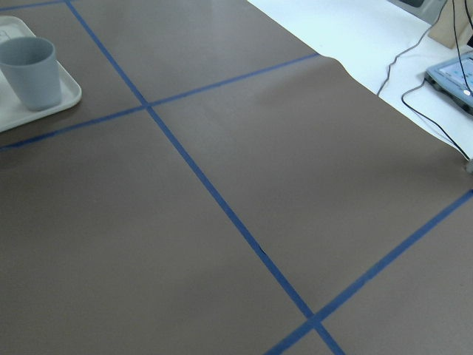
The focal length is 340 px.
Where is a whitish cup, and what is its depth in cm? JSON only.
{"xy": [37, 75], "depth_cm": 47.0}
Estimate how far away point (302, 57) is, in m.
0.717
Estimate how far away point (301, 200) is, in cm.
46.9
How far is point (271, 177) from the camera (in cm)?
48.9
